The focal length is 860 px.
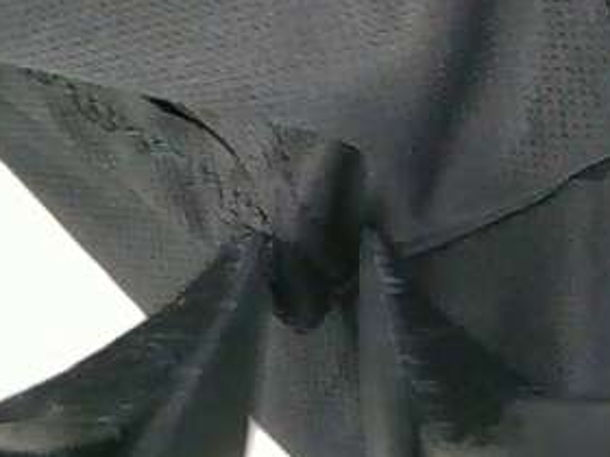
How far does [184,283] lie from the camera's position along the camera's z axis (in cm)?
16.9

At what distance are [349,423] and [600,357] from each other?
0.053 m

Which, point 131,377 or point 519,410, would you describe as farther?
point 131,377

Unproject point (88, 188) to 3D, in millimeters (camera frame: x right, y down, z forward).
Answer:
(-43, -8, 173)

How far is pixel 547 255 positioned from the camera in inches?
5.48

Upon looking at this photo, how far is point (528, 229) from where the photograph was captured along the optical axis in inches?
5.44

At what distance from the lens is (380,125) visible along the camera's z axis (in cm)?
13.3

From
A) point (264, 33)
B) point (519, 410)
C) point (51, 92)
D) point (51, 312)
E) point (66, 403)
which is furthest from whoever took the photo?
point (51, 312)

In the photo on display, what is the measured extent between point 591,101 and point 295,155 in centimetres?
5.0

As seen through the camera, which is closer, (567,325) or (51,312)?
(567,325)

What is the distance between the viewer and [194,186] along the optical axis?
0.526 ft

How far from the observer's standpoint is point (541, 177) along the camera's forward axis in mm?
130

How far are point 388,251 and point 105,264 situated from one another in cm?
6.6

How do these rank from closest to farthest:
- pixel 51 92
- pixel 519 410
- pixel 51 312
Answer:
1. pixel 519 410
2. pixel 51 92
3. pixel 51 312

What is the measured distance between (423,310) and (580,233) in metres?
0.040

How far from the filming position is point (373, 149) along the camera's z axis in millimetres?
136

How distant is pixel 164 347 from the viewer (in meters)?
0.098

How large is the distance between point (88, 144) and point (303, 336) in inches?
2.21

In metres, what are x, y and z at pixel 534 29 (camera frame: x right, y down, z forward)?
(0.033, -0.029, 0.121)

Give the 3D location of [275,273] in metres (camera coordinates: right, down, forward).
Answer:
(-0.005, 0.008, 0.156)

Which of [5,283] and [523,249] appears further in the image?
[5,283]

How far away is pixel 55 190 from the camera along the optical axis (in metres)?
0.176
